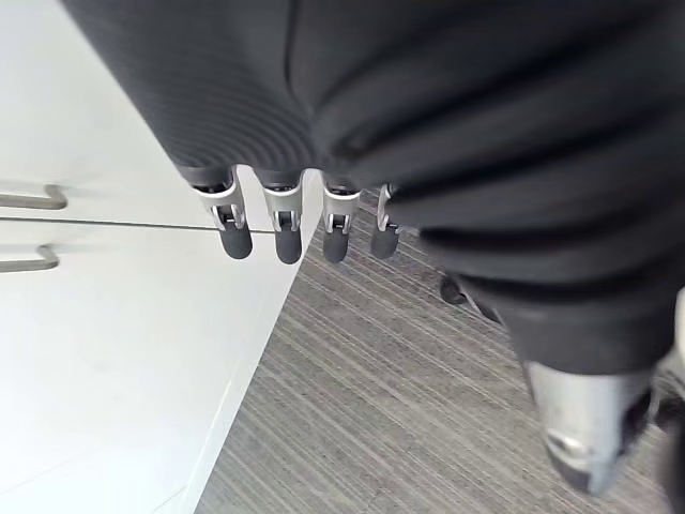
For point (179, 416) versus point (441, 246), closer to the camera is point (441, 246).
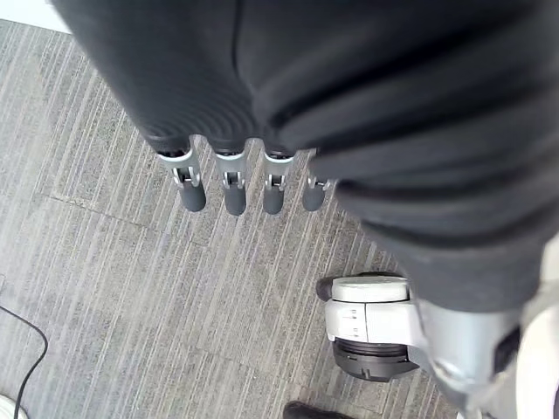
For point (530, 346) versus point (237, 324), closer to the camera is point (530, 346).
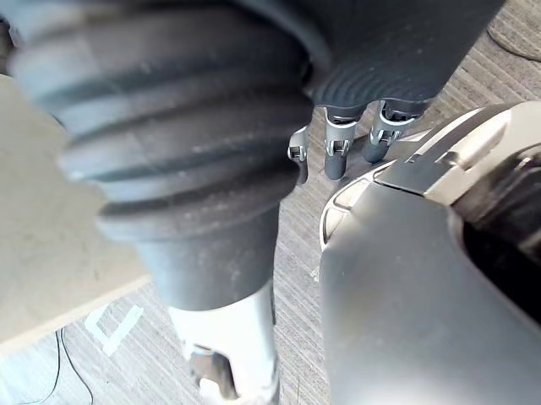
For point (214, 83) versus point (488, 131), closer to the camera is point (214, 83).
